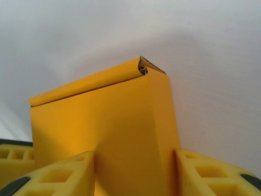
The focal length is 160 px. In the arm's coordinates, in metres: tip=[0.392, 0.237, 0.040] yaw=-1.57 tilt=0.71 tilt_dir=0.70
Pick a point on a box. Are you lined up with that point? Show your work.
Box: at (101, 114)
Where the gripper would land if it went straight down: (133, 158)
Error right in the image ≈ -0.012 m
Error up in the image ≈ 0.026 m
Image right, in the arm's axes = (cos(yaw), sin(yaw)) = (cos(-1.57), sin(-1.57)) = (0.001, -1.000)
Image up, in the arm's axes = (-sin(yaw), cos(yaw)) = (1.000, 0.001)
Move = error right · image right + error up · image up = -0.012 · (0.001, -1.000) + 0.026 · (1.000, 0.001) = (0.026, 0.012) m
Goal = tip + move = (0.392, 0.237) + (0.026, 0.012) = (0.418, 0.249) m
Distance to move = √(0.026² + 0.012²) = 0.029 m
Lined up (within 0.02 m)? 0.029 ≥ 0.02, so no
